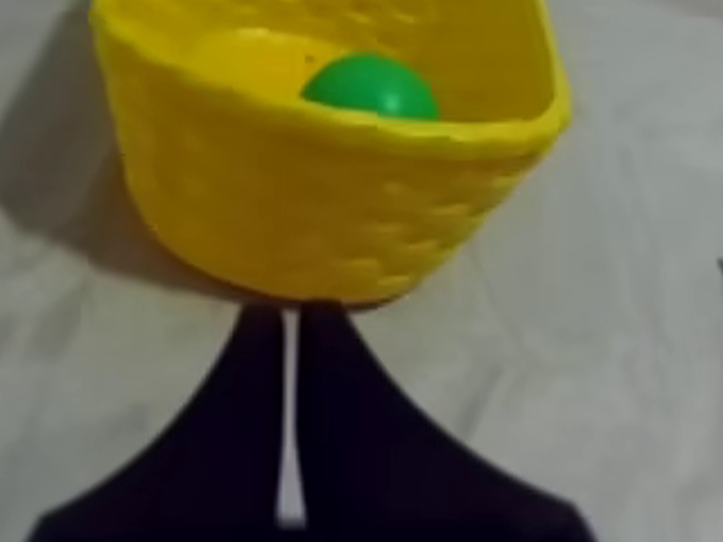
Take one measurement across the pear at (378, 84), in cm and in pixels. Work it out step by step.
True size ~ 5.7 cm
Opposite edges: (316, 73), (432, 94)
Size in pixels = sqrt((432 - 316)**2 + (94 - 73)**2) = 118 px
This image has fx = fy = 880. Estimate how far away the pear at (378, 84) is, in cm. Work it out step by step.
Depth = focal length * true size / size in pixels = 880 * 5.7 / 118 = 42.5 cm
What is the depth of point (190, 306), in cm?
36.1
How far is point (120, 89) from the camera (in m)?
0.326
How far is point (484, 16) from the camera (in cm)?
45.1
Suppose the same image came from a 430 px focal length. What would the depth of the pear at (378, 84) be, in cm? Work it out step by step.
Depth = focal length * true size / size in pixels = 430 * 5.7 / 118 = 20.8 cm
